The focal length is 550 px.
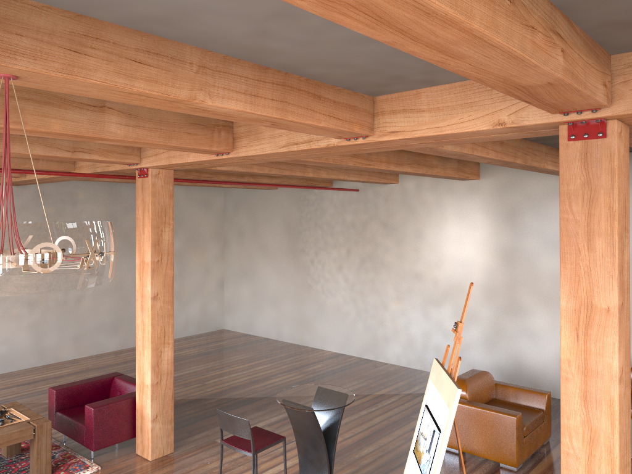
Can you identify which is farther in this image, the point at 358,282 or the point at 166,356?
the point at 358,282

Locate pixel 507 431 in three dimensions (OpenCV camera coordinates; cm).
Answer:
(193, 221, 552)

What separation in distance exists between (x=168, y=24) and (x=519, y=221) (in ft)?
22.4

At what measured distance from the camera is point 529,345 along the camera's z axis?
794 centimetres

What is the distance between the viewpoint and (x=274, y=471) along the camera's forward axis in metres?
5.50

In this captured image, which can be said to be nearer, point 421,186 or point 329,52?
point 329,52

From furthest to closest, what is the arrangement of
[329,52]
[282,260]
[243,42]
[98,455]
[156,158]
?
[282,260], [98,455], [156,158], [329,52], [243,42]

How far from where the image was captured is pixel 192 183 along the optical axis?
9.70 meters

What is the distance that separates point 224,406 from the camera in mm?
7393

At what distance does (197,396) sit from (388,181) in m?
4.50

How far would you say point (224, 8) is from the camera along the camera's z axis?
2.15 metres

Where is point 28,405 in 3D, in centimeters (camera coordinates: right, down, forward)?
(-390, 264, 743)

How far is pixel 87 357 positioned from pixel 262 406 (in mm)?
4286

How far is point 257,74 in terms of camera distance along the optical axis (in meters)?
2.93

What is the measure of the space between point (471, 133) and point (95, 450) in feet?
16.2

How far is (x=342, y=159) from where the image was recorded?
5.86 meters

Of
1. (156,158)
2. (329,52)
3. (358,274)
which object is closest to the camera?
(329,52)

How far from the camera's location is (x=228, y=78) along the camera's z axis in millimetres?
2780

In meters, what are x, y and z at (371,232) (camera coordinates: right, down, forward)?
(0.99, 0.37, 9.79)

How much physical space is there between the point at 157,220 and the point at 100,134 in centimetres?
212

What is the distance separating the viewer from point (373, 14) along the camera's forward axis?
4.88ft

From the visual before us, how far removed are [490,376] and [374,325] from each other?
3.41 m
